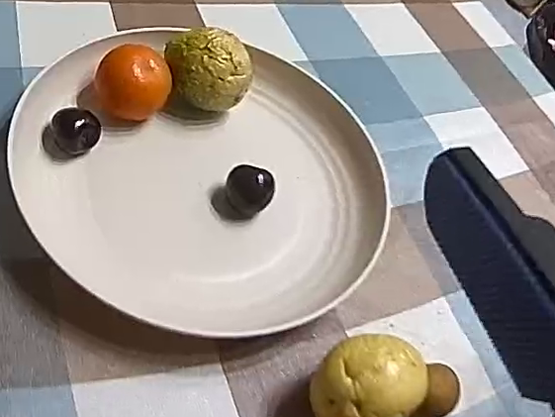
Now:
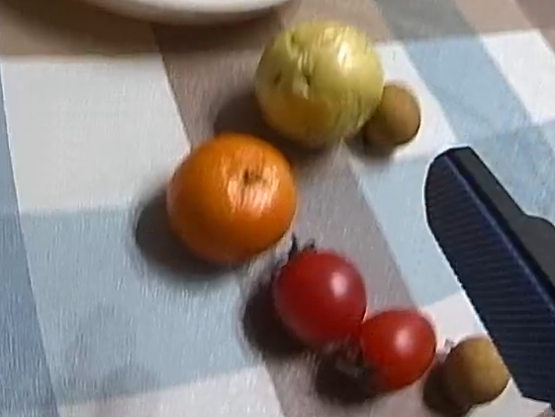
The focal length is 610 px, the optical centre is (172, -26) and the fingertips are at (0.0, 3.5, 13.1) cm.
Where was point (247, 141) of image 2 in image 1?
out of view
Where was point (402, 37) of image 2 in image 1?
[444, 290]
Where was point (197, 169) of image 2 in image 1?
out of view
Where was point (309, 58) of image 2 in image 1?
[361, 387]
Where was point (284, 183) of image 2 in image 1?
out of view
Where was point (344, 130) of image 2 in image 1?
out of view
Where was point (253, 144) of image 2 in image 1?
out of view
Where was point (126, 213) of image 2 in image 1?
out of view
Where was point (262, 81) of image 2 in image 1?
[317, 395]
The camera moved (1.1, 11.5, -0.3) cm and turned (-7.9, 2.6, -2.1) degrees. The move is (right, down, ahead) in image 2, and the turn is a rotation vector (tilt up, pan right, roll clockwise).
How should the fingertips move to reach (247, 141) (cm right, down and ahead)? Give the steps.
In image 1: out of view, so can't triangulate
Depth by eye ≈ 21.2 cm
Right of the camera ≈ 2.7 cm
Down from the camera ≈ 6.0 cm
Offset = (right, down, depth) − fingertips = (2.7, 6.0, 21.2) − (0.0, 3.5, 13.1) = (2.7, 2.5, 8.1) cm
Between the fingers? no
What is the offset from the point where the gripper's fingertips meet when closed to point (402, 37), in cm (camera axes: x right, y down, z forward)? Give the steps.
In image 1: (444, 290)
Lens distortion: too large to triangulate
Depth by eye ≈ 33.6 cm
Right of the camera ≈ 13.4 cm
Down from the camera ≈ 3.7 cm
Offset = (right, down, depth) − fingertips = (13.4, 3.7, 33.6) − (0.0, 3.5, 13.1) = (13.4, 0.2, 20.5) cm
Between the fingers? no
